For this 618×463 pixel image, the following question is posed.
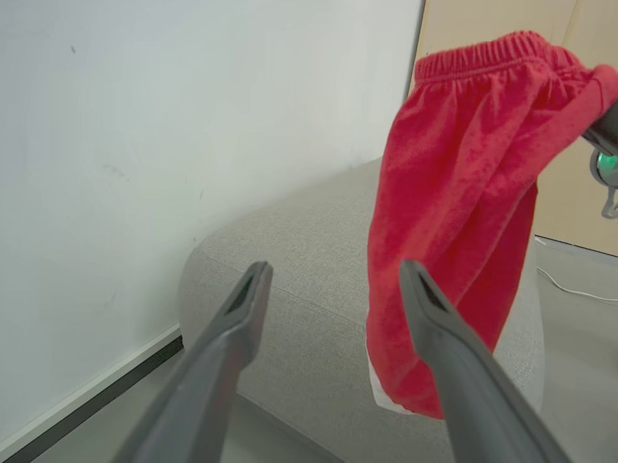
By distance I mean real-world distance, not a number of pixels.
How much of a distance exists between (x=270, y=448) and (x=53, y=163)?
0.571 metres

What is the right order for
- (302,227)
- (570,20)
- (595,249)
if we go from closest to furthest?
(302,227) → (570,20) → (595,249)

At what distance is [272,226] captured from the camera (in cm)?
55.5

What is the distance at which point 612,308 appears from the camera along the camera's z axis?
3.322ft

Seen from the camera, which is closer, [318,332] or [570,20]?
[318,332]

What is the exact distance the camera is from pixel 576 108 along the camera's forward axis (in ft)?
0.458

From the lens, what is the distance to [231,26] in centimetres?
61.6

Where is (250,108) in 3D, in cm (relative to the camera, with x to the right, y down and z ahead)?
(-13.0, -27.7, 72.1)

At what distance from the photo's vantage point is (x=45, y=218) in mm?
443

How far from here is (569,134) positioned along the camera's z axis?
139 millimetres

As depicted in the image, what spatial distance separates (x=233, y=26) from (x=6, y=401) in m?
0.735

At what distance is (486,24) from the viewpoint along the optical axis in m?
1.403

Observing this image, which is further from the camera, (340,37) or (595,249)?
(595,249)

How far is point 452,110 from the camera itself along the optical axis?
0.517 feet

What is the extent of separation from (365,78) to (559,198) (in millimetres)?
1123

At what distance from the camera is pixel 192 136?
61.5 centimetres

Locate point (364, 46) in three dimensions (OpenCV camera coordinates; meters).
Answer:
(0.190, -0.636, 1.081)

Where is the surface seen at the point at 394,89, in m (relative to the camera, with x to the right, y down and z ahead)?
(0.404, -0.667, 1.469)

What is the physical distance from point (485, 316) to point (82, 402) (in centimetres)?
67.6

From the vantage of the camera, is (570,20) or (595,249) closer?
(570,20)

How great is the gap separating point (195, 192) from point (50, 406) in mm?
446

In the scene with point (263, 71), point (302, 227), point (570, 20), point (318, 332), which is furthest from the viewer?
point (570, 20)

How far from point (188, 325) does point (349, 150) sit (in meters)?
0.911
